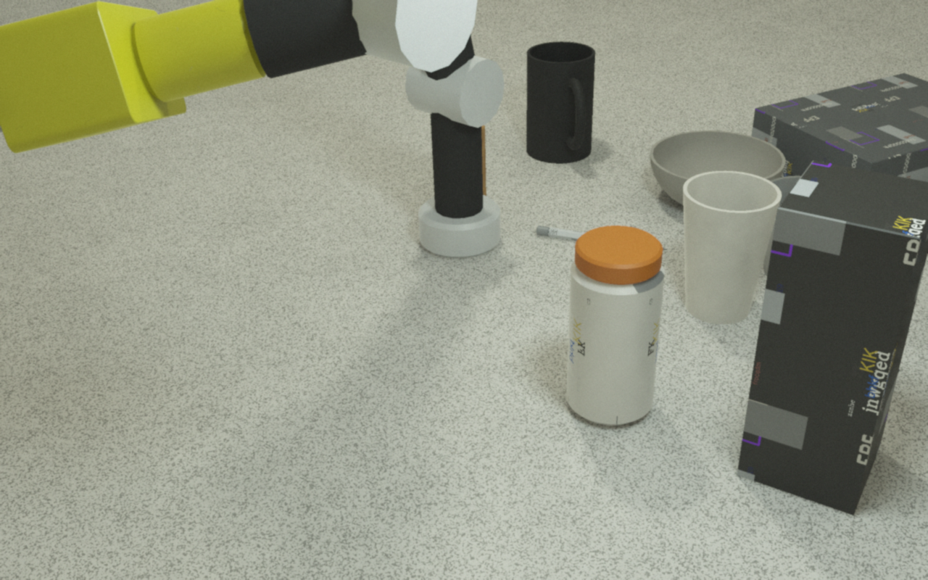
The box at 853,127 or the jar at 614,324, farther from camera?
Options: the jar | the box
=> the box
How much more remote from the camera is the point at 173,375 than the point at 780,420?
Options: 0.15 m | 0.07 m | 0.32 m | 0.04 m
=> 0.15 m
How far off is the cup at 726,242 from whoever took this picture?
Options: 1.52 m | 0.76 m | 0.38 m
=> 0.76 m
